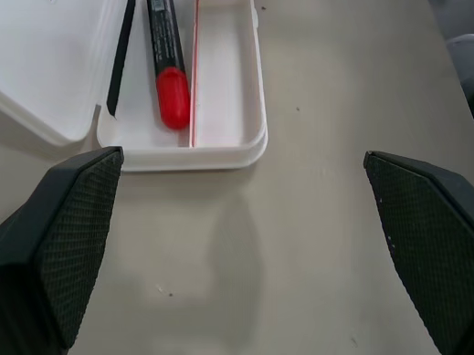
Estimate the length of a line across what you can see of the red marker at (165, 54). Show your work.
Physical size ≈ 1.7 cm
Endpoints: (153, 56), (182, 52)
Apparent size = sqrt((182 - 153)^2 + (56 - 52)^2) = 29 px
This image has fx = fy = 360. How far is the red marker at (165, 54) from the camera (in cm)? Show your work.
Depth = focal length * physical size / apparent size = 360 * 1.7 / 29 = 21.1 cm
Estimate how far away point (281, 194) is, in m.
0.176
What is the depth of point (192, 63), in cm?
22.3
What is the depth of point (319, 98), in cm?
20.9
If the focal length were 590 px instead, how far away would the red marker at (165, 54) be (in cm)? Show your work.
Depth = focal length * physical size / apparent size = 590 * 1.7 / 29 = 34.6 cm
